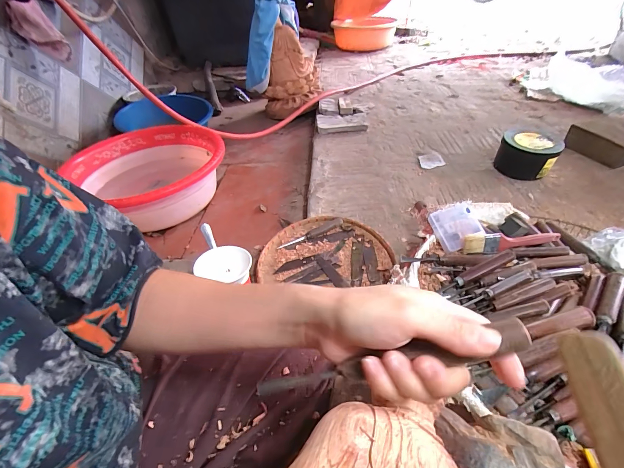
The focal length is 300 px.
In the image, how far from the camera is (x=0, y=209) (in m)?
0.18

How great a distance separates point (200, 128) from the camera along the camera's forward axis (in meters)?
1.04

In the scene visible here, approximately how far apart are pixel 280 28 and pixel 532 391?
1423 mm

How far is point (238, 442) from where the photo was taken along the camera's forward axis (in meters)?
0.31

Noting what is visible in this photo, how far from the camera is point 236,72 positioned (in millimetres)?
1694

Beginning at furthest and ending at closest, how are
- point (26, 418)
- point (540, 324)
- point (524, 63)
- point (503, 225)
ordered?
point (524, 63), point (503, 225), point (540, 324), point (26, 418)

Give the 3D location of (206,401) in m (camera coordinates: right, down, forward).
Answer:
(-0.121, 0.192, 0.340)

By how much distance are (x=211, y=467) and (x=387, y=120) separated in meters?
1.20

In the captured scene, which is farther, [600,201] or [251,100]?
[251,100]

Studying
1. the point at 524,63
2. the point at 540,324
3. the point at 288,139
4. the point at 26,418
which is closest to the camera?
the point at 26,418

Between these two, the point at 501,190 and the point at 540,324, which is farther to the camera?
the point at 501,190

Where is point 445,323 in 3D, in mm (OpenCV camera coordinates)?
(81, 55, 180)

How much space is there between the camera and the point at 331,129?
1155 mm

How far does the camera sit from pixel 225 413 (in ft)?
1.08

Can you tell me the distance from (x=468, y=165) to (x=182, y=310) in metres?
0.91

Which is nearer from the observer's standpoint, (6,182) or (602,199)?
(6,182)

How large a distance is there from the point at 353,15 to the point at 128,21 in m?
1.37

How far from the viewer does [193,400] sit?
34.1 centimetres

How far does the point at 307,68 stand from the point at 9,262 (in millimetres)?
1373

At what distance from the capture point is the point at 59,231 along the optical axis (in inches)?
8.29

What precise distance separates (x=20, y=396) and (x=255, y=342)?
5.50 inches

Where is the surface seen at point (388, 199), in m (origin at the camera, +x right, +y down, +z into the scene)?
(0.208, -0.093, 0.805)

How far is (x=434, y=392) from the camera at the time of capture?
0.593 feet
